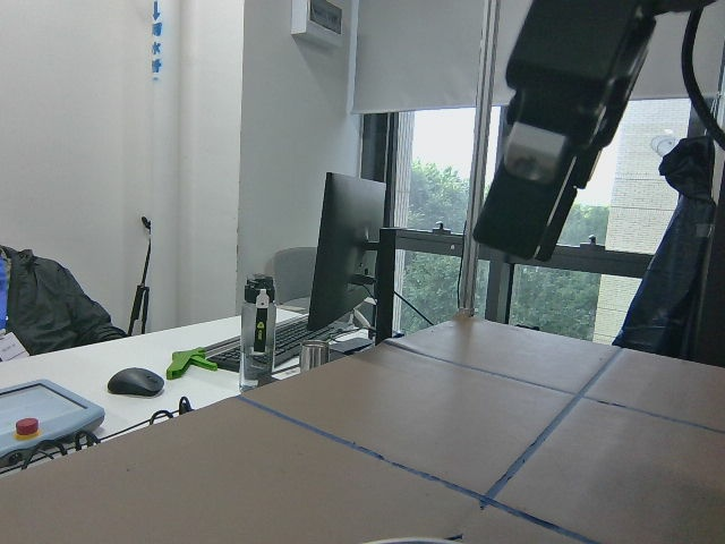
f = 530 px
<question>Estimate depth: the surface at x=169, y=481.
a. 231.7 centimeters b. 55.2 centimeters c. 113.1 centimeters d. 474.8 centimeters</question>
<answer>b</answer>
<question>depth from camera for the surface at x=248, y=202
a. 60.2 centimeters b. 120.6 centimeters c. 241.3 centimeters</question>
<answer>c</answer>
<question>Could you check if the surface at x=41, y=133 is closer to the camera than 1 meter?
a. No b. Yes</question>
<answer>a</answer>
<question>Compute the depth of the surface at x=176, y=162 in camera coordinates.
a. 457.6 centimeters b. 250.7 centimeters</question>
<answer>b</answer>
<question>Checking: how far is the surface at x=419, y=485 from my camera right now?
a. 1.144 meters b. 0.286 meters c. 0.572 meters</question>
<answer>c</answer>
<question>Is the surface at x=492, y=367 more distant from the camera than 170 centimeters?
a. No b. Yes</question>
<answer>a</answer>
